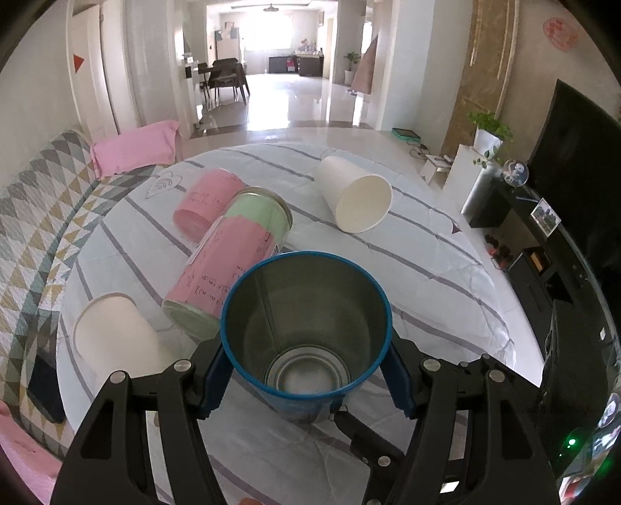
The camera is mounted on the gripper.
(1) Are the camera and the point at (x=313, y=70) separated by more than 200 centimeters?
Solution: Yep
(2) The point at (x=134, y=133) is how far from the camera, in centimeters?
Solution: I'd estimate 92.6 centimeters.
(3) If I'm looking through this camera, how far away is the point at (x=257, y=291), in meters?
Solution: 0.106 meters or so.
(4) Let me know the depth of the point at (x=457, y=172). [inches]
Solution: It's roughly 54.6 inches from the lens.
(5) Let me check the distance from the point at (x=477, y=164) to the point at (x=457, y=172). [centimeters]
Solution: It comes to 22.2 centimeters.
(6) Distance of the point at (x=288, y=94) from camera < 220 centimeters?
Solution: Nope
